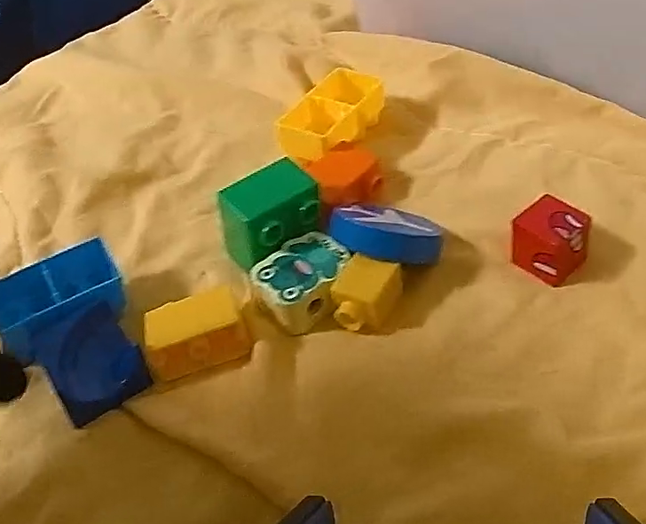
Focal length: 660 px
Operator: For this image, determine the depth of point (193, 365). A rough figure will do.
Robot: 20 centimeters
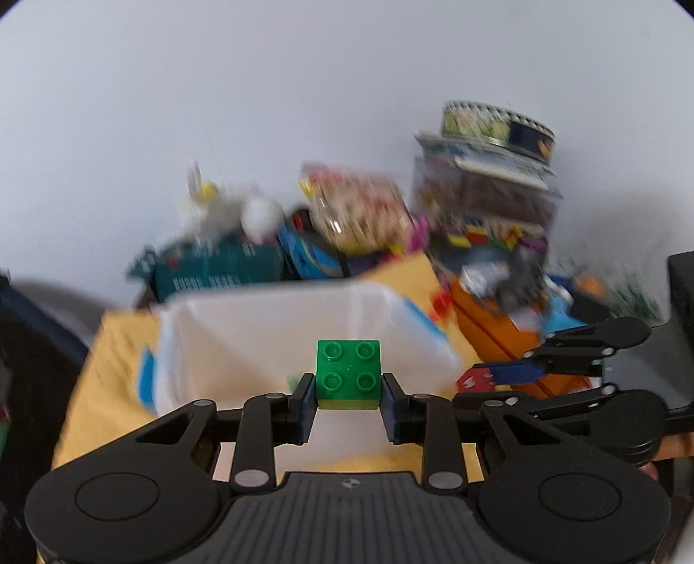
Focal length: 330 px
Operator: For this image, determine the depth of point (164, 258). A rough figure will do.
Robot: 56 centimeters
